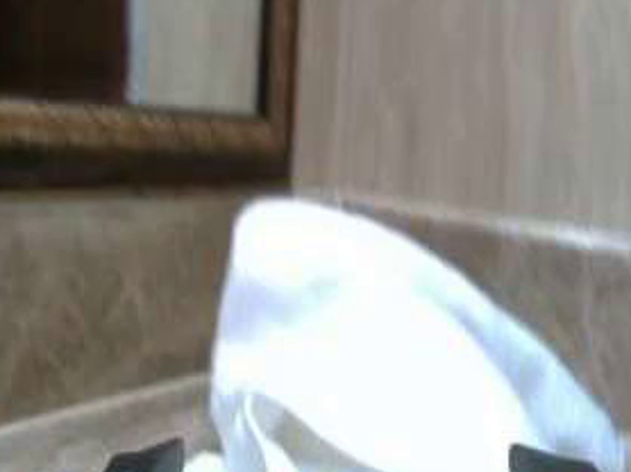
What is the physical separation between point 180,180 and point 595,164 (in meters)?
0.34

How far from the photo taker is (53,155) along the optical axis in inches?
19.76

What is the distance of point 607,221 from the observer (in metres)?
0.59

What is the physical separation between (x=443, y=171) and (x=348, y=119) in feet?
0.37

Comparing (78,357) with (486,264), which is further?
(486,264)

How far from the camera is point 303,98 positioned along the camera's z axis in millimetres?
714

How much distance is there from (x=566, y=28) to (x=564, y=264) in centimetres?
14.7

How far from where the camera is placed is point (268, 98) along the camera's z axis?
660mm

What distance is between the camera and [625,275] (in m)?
0.58

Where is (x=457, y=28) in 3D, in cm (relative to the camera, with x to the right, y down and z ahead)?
(12.9, -14.1, 66.9)

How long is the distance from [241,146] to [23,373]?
23.6cm

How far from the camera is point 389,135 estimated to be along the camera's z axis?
2.334ft

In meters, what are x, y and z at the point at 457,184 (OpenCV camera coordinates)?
(0.128, -0.035, 0.669)

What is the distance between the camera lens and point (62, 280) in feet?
1.66

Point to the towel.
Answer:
[373, 398]

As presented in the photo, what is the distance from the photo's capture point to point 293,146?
69.3 centimetres
